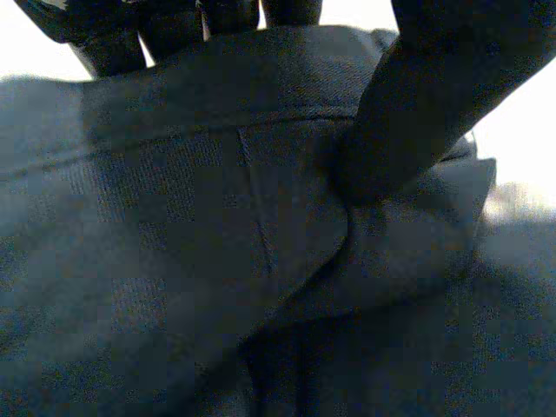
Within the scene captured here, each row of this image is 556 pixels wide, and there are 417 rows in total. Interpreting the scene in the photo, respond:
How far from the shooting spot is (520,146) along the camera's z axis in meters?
0.288

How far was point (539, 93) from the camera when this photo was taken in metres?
0.364

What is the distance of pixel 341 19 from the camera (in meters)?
0.456

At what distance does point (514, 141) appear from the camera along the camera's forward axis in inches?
11.91

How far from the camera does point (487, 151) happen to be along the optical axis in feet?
1.053
